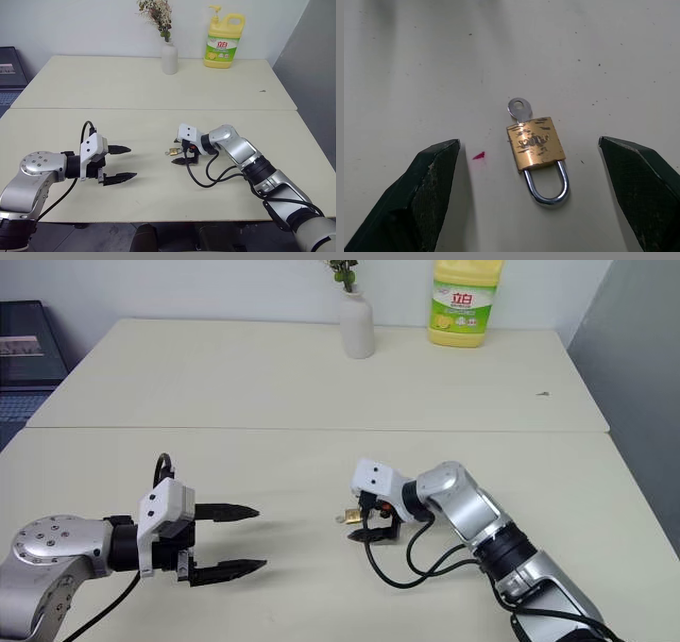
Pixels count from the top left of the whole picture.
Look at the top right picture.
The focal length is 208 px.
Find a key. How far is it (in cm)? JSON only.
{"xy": [519, 110], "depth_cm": 11.3}
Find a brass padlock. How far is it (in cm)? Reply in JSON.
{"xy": [536, 143], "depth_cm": 9.9}
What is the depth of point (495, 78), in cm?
12.5
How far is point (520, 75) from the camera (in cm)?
12.6
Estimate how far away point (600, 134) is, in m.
0.111
